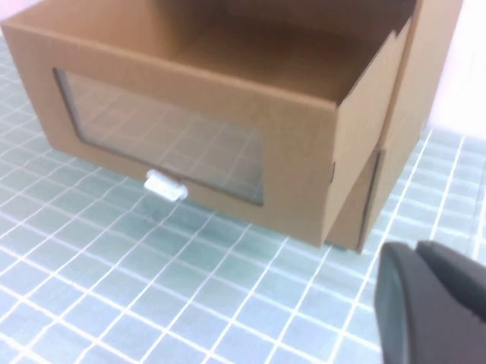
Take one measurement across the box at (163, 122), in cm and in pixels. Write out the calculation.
Actual size ≈ 29.6 cm
Edge pixels: (42, 122), (383, 122)
Apparent size = 383 - 42 = 341 px
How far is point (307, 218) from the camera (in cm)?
31.8
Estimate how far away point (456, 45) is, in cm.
65.8
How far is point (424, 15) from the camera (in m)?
0.373
